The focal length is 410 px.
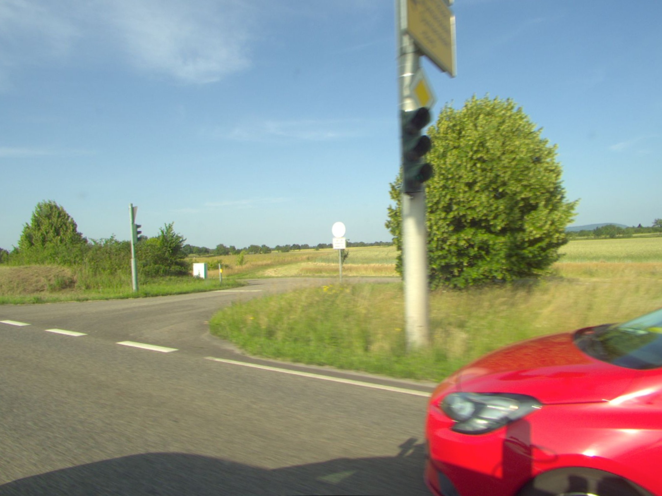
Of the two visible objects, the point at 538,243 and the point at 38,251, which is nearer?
the point at 538,243

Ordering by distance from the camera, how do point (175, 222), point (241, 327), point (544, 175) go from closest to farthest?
1. point (241, 327)
2. point (544, 175)
3. point (175, 222)

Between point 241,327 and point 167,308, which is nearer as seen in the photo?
point 241,327

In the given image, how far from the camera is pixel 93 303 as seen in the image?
15.7 meters

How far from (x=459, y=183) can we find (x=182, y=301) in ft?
35.4

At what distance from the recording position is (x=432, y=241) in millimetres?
13485

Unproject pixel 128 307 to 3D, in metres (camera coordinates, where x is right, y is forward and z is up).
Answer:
(-6.79, 13.66, -1.93)

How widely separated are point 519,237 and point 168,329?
1050 centimetres

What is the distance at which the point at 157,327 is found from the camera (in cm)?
971

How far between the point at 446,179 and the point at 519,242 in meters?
3.14

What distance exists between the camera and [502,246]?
43.1 feet

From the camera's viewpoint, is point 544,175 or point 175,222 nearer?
point 544,175

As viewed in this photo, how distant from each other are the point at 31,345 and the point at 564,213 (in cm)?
1495

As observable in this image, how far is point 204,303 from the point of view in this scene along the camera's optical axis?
14573 mm

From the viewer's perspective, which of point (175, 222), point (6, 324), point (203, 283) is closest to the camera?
point (6, 324)

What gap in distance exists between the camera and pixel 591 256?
40968mm

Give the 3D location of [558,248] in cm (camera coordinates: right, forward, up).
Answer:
(824, 1465, -2)

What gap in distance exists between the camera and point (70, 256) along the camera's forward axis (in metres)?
23.7

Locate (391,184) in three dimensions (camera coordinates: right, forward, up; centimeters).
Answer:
(209, 1408, 209)

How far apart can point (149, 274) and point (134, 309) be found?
1178cm

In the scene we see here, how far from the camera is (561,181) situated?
1466cm

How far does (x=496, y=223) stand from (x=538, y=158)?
125 inches

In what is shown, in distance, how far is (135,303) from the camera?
15.1 metres
